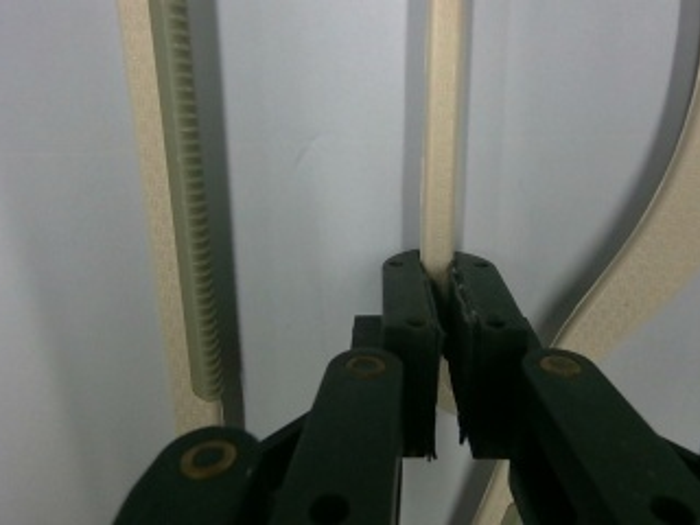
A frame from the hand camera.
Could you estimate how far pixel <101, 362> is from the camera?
Somewhere near 0.121 m.

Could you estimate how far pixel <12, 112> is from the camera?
Somewhere near 0.108 m.

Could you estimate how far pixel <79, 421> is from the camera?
Somewhere near 0.126 m.

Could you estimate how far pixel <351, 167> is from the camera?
Somewhere near 0.103 m.

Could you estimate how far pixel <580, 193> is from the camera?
Somewhere near 0.099 m.

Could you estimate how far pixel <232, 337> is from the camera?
Somewhere near 0.111 m.

